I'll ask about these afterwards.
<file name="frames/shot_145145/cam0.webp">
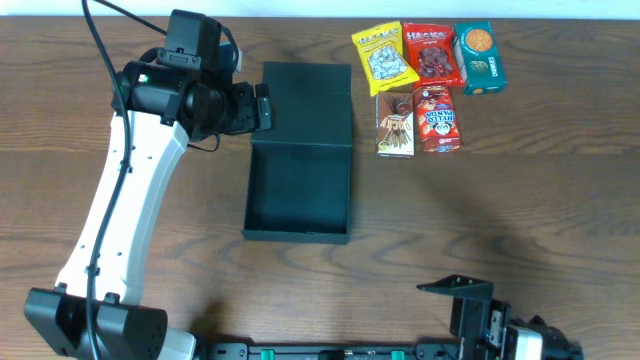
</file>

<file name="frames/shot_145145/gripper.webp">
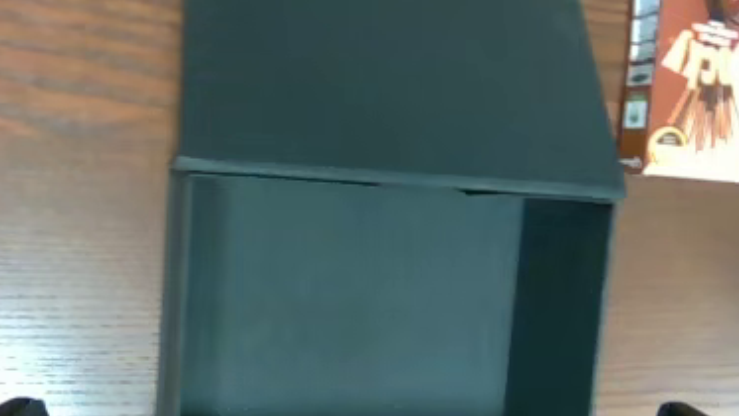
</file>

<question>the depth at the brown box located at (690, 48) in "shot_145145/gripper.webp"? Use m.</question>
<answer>0.372 m</answer>
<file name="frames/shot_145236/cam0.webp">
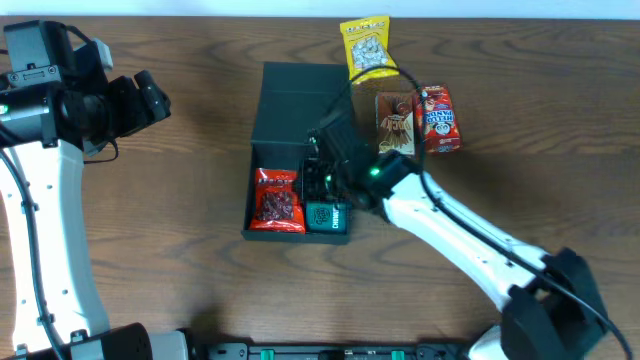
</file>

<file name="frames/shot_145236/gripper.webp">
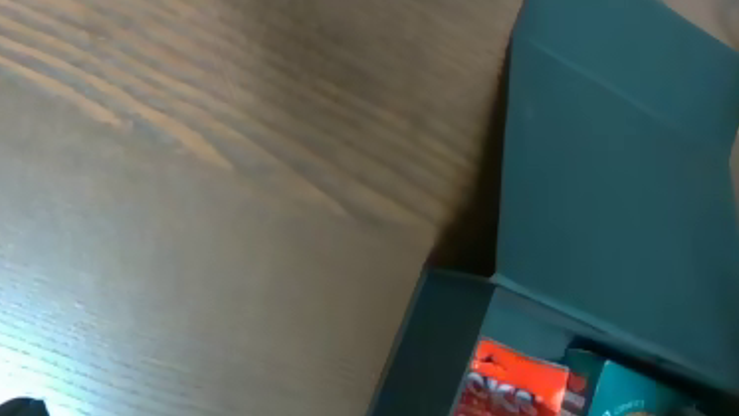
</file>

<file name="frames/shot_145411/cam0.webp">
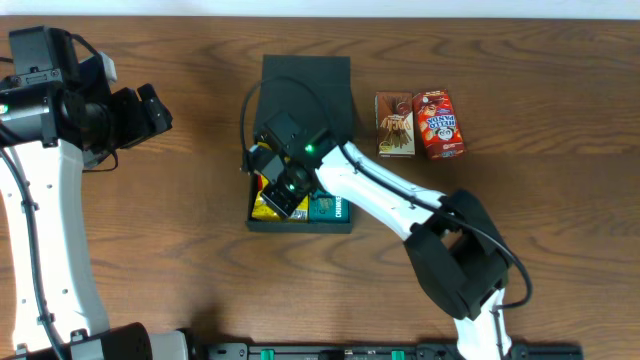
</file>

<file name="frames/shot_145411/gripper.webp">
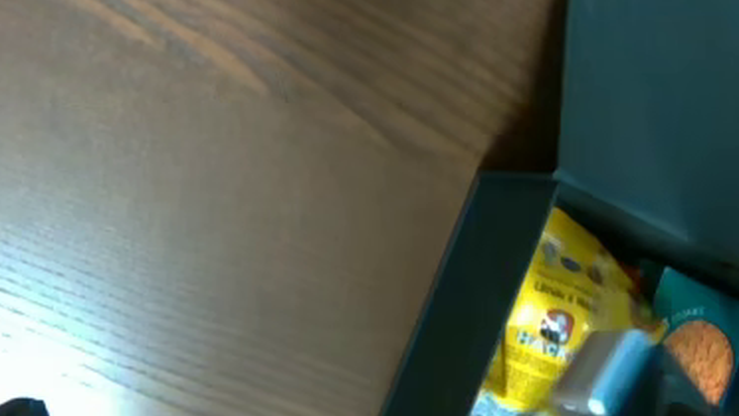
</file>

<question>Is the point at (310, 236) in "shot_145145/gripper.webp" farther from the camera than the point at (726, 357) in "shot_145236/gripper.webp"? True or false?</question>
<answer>false</answer>
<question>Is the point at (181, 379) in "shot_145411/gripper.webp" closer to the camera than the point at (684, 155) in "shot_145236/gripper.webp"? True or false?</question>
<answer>true</answer>
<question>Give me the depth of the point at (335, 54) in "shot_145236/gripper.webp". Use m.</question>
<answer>0.385 m</answer>
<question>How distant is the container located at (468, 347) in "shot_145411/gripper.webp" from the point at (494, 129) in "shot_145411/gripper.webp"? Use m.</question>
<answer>0.137 m</answer>
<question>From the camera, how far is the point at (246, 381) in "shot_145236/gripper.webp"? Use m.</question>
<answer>0.366 m</answer>
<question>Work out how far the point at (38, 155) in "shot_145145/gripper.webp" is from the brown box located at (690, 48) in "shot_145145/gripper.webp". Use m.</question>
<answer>0.352 m</answer>
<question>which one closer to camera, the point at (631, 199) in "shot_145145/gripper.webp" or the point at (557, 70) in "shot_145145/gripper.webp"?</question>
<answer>the point at (557, 70) in "shot_145145/gripper.webp"</answer>
